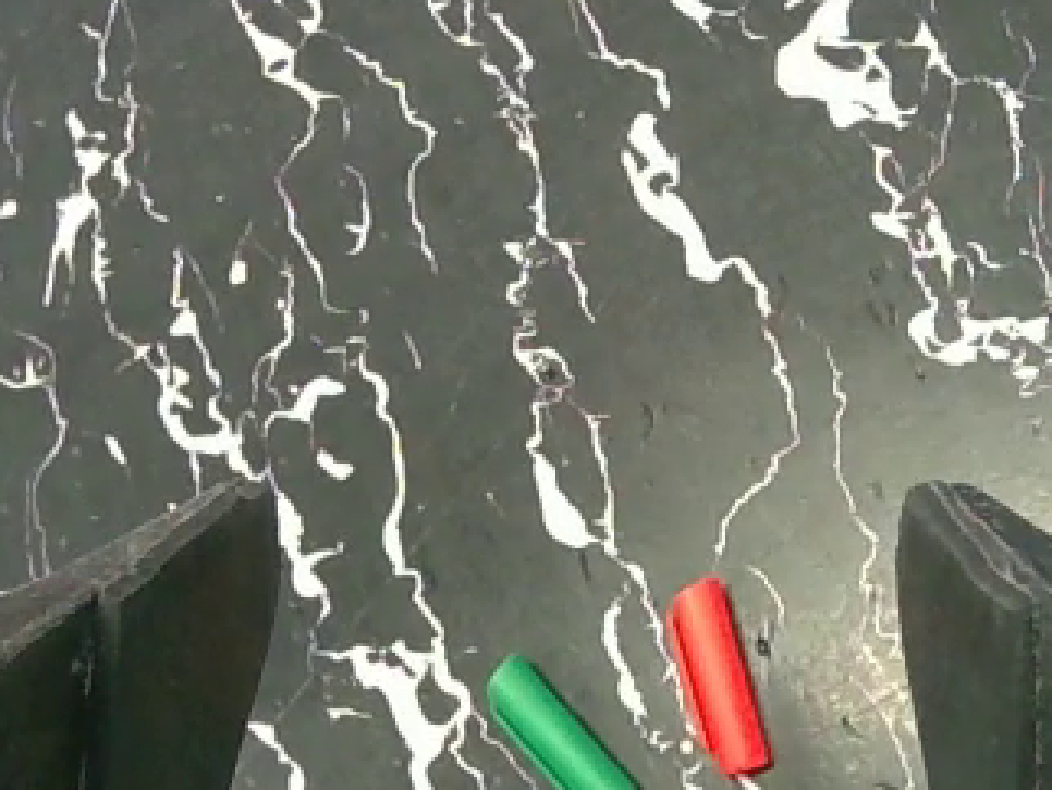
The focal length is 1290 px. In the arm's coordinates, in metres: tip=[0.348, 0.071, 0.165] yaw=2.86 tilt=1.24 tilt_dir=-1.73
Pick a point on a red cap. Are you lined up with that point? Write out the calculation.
Red cap: at (700, 618)
Going straight down, the gripper lands at: (823, 652)
Error right in the picture ≈ -0.025 m
Error up in the picture ≈ 0.007 m
Picture right, in the arm's axes = (cos(yaw), sin(yaw)) = (cos(2.86), sin(2.86)) = (-0.961, 0.278)
Picture up, in the arm's axes = (-sin(yaw), cos(yaw)) = (-0.278, -0.961)
Move = error right * picture right + error up * picture up = -0.025 * (-0.961, 0.278) + 0.007 * (-0.278, -0.961) = (0.022, -0.014) m
Target = tip + move = (0.348, 0.071) + (0.022, -0.014) = (0.370, 0.057) m
Length of the move = sqrt(0.022^2 + (-0.014)^2) = 0.026 m
Lined up (within 0.02 m)? 0.026 >= 0.02, so no
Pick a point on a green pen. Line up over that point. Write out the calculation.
Green pen: at (527, 706)
Going straight down, the gripper lands at: (823, 652)
Error right in the picture ≈ -0.066 m
Error up in the picture ≈ -0.011 m
Picture right, in the arm's axes = (cos(yaw), sin(yaw)) = (cos(2.86), sin(2.86)) = (-0.961, 0.278)
Picture up, in the arm's axes = (-sin(yaw), cos(yaw)) = (-0.278, -0.961)
Move = error right * picture right + error up * picture up = -0.066 * (-0.961, 0.278) + (-0.011) * (-0.278, -0.961) = (0.066, -0.008) m
Target = tip + move = (0.348, 0.071) + (0.066, -0.008) = (0.414, 0.063) m
Length of the move = sqrt(0.066^2 + (-0.008)^2) = 0.066 m
Lined up already (within 0.02 m)? 0.066 >= 0.02, so no
